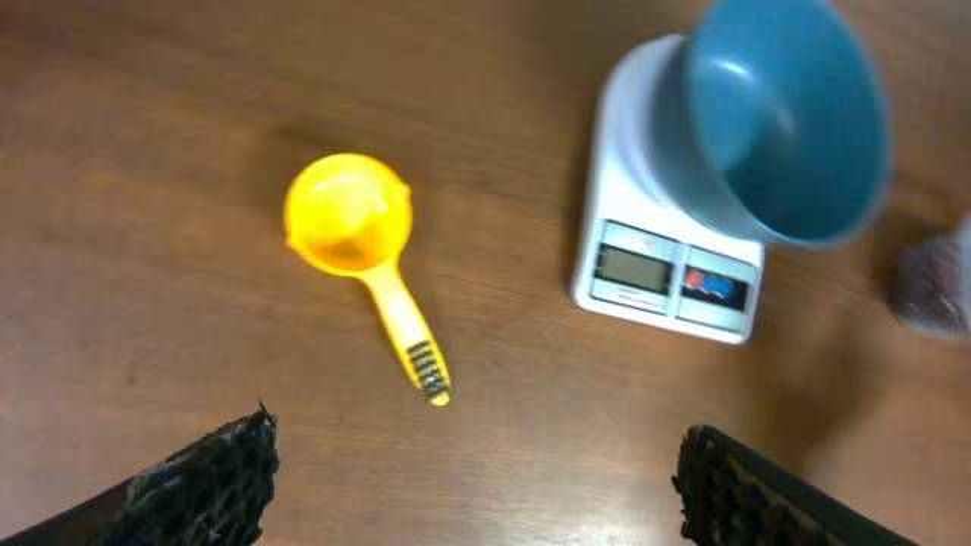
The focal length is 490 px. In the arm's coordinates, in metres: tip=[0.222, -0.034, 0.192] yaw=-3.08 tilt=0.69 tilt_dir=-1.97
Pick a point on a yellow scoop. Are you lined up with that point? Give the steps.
Yellow scoop: at (349, 205)
Where the gripper would land if lowered straight down: (361, 378)
Error right in the picture ≈ -0.013 m
Error up in the picture ≈ 0.098 m
Picture right, in the arm's axes = (cos(yaw), sin(yaw)) = (cos(-3.08), sin(-3.08)) = (-0.998, -0.062)
Picture up, in the arm's axes = (-sin(yaw), cos(yaw)) = (0.062, -0.998)
Move = error right × picture right + error up × picture up = -0.013 × (-0.998, -0.062) + 0.098 × (0.062, -0.998) = (0.019, -0.097) m
Target = tip + move = (0.222, -0.034) + (0.019, -0.097) = (0.241, -0.131) m
Distance to move = √(0.019² + (-0.097)²) = 0.099 m
Lined up (within 0.02 m)? 0.099 ≥ 0.02, so no
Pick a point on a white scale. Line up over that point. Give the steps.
White scale: at (669, 275)
Where the gripper would land if lowered straight down: (361, 378)
Error right in the picture ≈ 0.211 m
Error up in the picture ≈ 0.072 m
Picture right, in the arm's axes = (cos(yaw), sin(yaw)) = (cos(-3.08), sin(-3.08)) = (-0.998, -0.062)
Picture up, in the arm's axes = (-sin(yaw), cos(yaw)) = (0.062, -0.998)
Move = error right × picture right + error up × picture up = 0.211 × (-0.998, -0.062) + 0.072 × (0.062, -0.998) = (-0.206, -0.085) m
Target = tip + move = (0.222, -0.034) + (-0.206, -0.085) = (0.016, -0.119) m
Distance to move = √((-0.206)² + (-0.085)²) = 0.223 m
Lined up before the move (within 0.02 m)? 0.223 ≥ 0.02, so no
